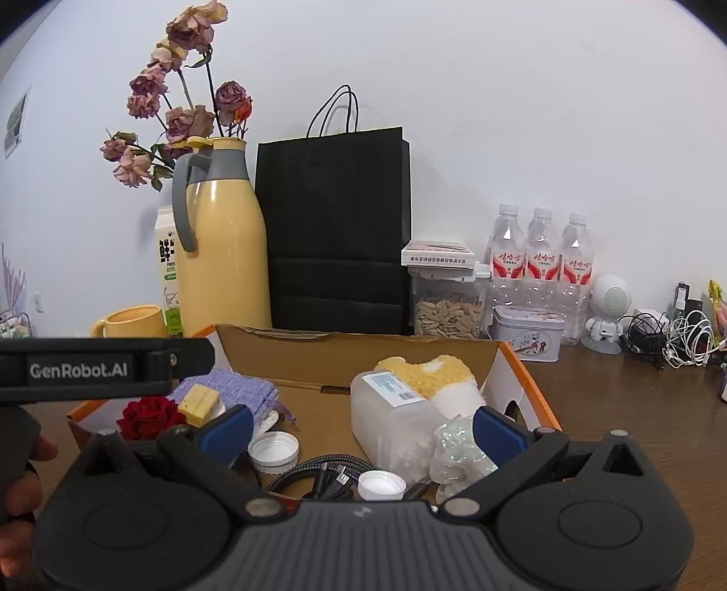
Report the depth value at the point at 555,290.
Options: 0.839 metres | 0.286 metres | 0.490 metres | 1.437 metres
0.490 metres
Give the depth of the frosted plastic jar at 395,418 relative to the camera.
Options: 0.215 metres | 0.831 metres | 0.109 metres | 0.423 metres
0.215 metres
The black bag at 334,227 is less than 0.7 metres from camera, true?
Options: No | Yes
Yes
Determine whether the tin at 530,332 is positioned at a distance of less than 0.75 metres from the camera.
Options: Yes | No
Yes
Give me the depth of the seed jar at 448,296.
Options: 0.320 metres | 0.464 metres | 0.977 metres | 0.673 metres
0.464 metres
Need depth of the plush toy at 432,368 from the camera.
Options: 0.141 metres | 0.299 metres
0.299 metres
